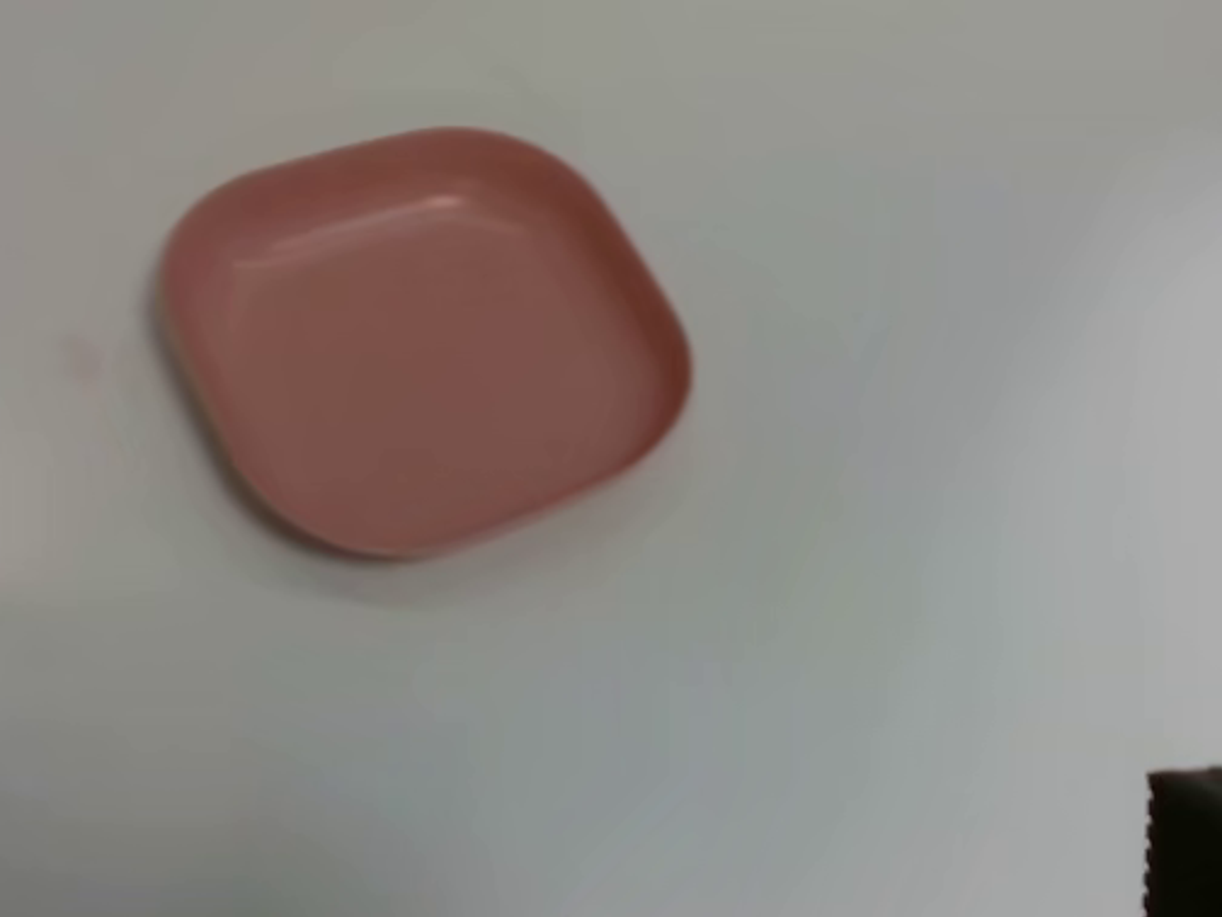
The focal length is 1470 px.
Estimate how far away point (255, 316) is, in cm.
43.6
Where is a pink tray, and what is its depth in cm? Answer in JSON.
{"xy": [418, 340], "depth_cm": 44.4}
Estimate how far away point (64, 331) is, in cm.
43.3
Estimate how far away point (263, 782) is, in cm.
37.3
